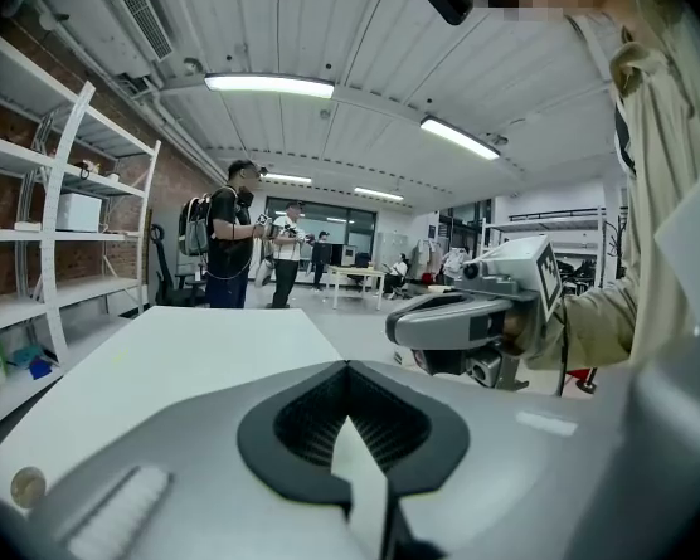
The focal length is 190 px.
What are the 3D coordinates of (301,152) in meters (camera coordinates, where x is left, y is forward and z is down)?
(1.004, 3.388, -2.613)

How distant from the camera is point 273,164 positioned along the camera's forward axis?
3475mm

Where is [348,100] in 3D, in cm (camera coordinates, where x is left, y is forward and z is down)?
(2.5, 167.2, -207.2)

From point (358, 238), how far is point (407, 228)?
59.92 inches

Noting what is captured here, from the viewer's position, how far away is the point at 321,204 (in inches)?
191.21

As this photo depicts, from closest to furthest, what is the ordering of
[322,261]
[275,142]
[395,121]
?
[395,121], [275,142], [322,261]

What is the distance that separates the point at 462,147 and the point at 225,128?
13.121 feet

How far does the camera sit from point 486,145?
183.6cm

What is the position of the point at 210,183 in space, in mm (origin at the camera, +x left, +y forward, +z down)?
(3293, 3583, -2260)

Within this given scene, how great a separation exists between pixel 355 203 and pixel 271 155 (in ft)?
8.116

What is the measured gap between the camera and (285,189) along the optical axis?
4535 mm

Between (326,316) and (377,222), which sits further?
(377,222)

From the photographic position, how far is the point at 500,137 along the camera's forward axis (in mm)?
1601

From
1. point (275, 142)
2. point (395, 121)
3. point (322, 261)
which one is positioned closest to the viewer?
point (395, 121)

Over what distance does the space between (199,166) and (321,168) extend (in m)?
2.523

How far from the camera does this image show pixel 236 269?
1179mm

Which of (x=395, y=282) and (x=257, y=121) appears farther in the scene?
(x=395, y=282)

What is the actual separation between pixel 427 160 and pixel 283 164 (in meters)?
2.913

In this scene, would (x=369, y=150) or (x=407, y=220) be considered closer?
(x=369, y=150)

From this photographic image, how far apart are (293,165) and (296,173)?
43.8 cm

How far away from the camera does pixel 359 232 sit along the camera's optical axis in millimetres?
5230

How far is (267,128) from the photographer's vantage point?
8.250 feet

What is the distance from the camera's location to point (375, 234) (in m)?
5.363
